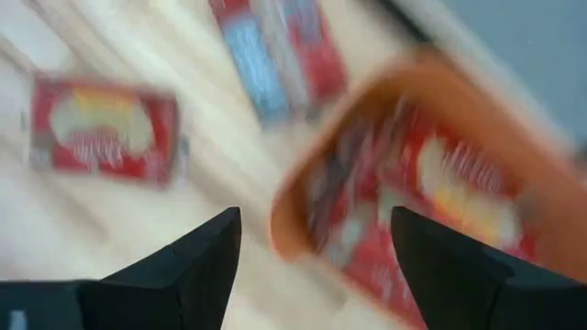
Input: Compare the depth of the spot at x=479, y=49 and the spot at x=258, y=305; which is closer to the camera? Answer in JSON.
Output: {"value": "spot at x=479, y=49"}
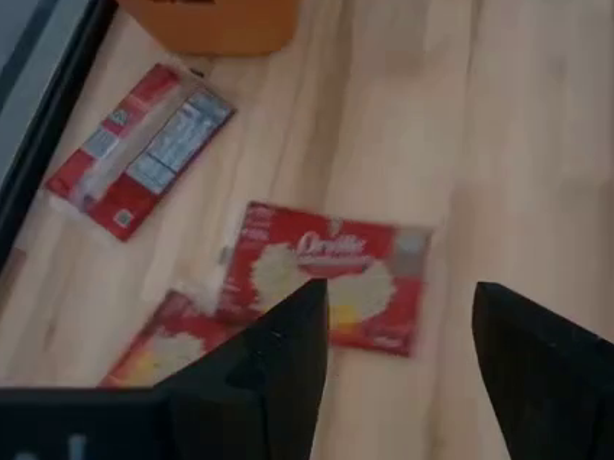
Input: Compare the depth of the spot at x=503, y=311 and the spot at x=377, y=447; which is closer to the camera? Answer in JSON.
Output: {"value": "spot at x=503, y=311"}
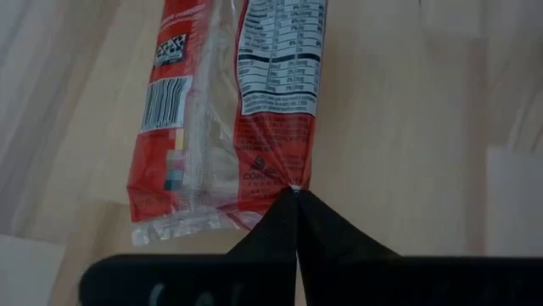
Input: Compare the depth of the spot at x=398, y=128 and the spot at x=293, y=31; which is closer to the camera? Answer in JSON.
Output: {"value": "spot at x=293, y=31"}
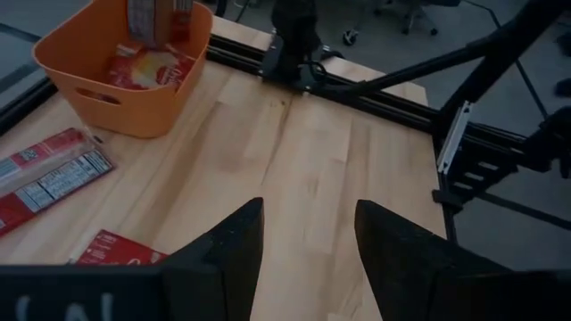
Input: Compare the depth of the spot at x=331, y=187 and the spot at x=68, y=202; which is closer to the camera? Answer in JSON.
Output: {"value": "spot at x=68, y=202"}
